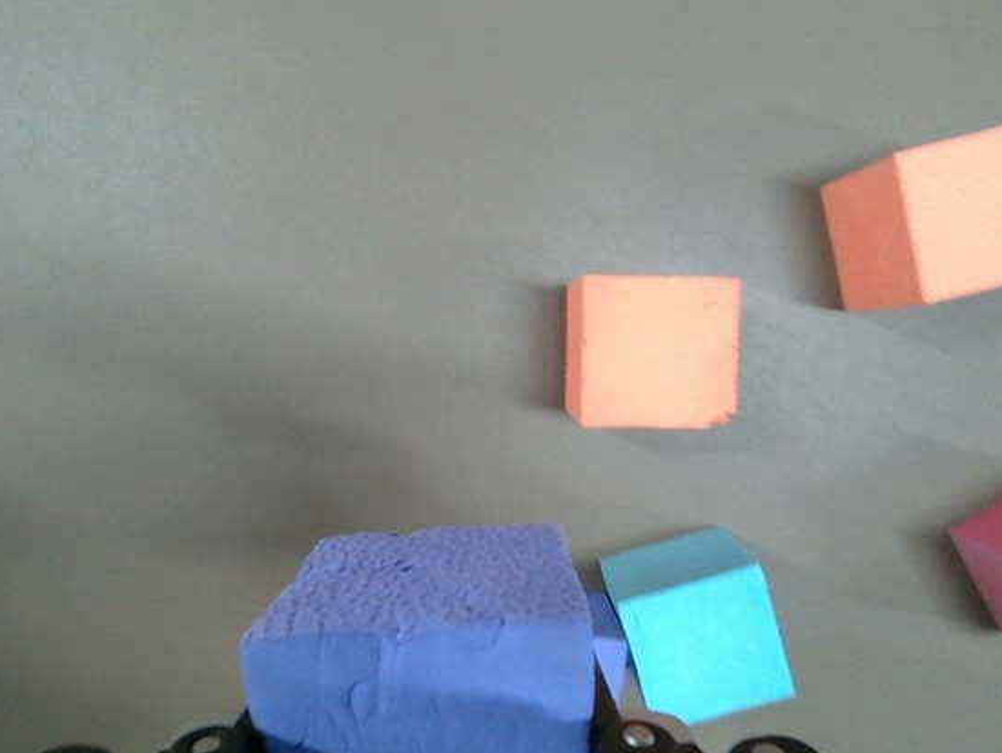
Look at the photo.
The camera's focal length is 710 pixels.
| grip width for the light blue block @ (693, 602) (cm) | 6.0 |
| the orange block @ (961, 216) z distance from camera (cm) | 26.7 |
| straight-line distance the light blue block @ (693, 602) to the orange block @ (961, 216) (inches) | 7.2 |
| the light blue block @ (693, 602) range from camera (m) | 0.286 |
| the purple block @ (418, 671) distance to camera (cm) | 11.7 |
